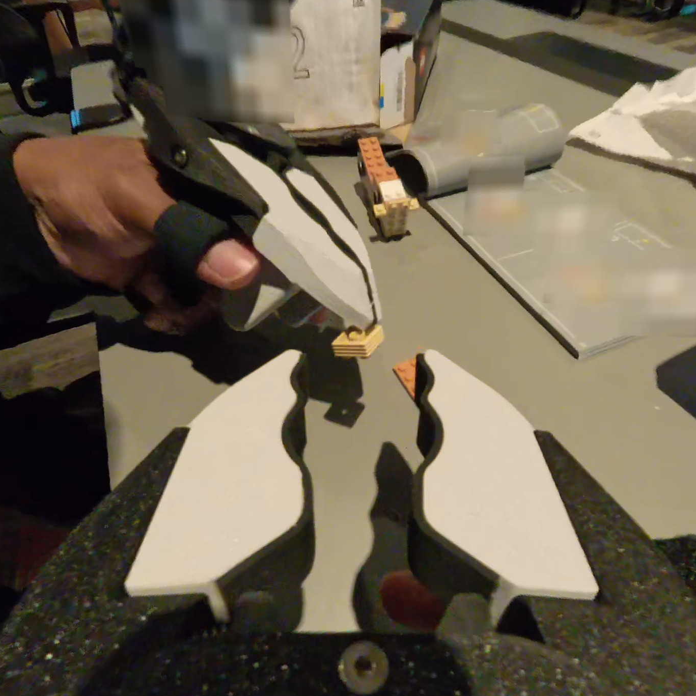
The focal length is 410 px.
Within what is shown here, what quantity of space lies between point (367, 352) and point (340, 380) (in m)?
0.069

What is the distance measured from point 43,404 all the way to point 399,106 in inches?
16.41

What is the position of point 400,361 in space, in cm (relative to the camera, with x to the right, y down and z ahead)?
(3.1, 1.1, 23.3)

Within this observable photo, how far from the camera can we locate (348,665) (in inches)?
1.85

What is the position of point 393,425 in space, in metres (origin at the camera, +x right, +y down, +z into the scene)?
(0.023, 0.042, 0.203)

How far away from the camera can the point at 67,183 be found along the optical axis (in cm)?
19.0

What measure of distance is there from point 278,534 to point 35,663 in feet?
0.112

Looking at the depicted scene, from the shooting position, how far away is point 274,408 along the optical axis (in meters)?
0.100

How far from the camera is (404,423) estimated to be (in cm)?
20.4

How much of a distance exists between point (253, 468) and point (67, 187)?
174mm

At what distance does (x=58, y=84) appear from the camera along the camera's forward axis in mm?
1786

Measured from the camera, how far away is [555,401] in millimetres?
206

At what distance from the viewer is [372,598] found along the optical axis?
14.9cm

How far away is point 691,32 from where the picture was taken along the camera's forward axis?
3439mm

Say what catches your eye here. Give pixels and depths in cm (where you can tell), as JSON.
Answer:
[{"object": "open instruction booklet", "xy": [588, 261]}, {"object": "small partly built lego model", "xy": [385, 193], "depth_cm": 30.1}]
